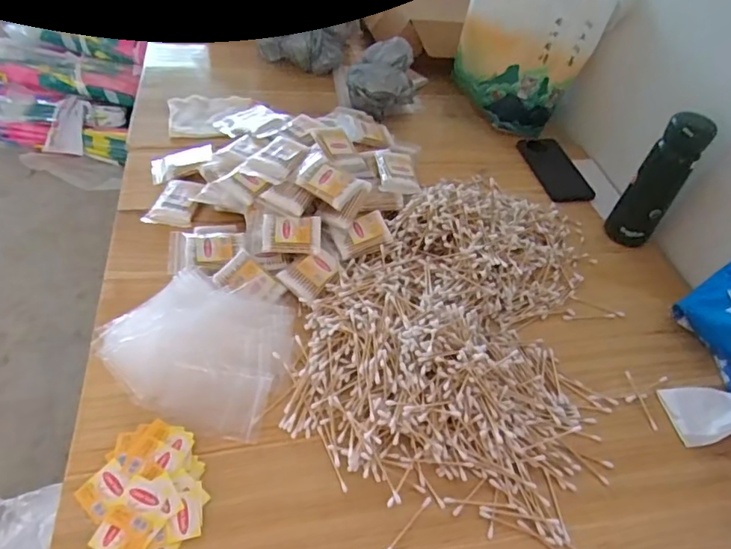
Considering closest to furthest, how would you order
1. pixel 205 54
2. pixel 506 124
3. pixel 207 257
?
pixel 207 257 < pixel 506 124 < pixel 205 54

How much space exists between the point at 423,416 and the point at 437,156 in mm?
506

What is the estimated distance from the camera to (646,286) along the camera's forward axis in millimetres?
666

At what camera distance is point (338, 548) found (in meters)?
0.444

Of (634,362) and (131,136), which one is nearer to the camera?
(634,362)

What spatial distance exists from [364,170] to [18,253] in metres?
0.988

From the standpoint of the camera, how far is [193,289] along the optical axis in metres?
0.563

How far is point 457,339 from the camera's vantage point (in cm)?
54.7

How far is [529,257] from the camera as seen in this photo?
2.170 feet

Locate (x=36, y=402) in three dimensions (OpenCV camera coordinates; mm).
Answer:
(-706, 274, 1103)

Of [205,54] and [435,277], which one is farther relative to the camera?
[205,54]

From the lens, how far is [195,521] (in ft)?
1.459

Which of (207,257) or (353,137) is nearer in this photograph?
(207,257)

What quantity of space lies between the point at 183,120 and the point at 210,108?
5.6 cm

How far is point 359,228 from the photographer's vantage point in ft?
2.159

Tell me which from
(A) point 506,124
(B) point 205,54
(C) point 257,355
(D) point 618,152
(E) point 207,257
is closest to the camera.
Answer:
(C) point 257,355

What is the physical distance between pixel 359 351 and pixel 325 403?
0.214 feet

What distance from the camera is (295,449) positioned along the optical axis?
1.635ft

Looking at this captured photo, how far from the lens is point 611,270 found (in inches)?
27.06

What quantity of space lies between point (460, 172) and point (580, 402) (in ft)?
1.411

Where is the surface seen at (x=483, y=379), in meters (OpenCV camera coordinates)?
(0.122, 0.108, 0.529)

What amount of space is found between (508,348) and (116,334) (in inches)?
16.76

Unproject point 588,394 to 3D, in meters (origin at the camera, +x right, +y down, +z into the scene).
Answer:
(0.241, 0.130, 0.554)
